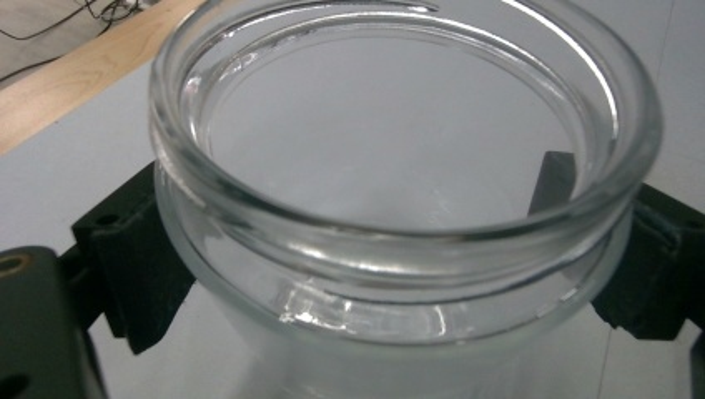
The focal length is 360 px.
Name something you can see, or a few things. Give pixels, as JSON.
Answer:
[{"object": "jar", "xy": [399, 206]}]

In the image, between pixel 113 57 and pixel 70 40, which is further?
pixel 70 40

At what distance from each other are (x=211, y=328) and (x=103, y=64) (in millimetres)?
236

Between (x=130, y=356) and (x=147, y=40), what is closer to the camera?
(x=130, y=356)

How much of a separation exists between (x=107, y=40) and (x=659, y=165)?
38.7 centimetres

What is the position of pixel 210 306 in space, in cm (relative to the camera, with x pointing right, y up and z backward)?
(-5.8, -4.4, -14.7)

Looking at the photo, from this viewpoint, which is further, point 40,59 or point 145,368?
point 40,59

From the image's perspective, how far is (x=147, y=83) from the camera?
0.225 metres

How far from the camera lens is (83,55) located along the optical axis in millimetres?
273

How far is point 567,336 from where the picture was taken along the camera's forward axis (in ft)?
0.450

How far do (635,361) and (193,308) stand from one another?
0.558ft

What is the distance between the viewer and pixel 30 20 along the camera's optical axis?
125.3cm

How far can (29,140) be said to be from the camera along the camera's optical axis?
19.8cm

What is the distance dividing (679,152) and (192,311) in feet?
0.840

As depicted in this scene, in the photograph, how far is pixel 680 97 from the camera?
0.220 metres

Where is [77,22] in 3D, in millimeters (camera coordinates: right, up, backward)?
(-965, 622, -1255)

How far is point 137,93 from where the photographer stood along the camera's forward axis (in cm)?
22.0

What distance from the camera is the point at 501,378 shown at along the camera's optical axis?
12.2 centimetres
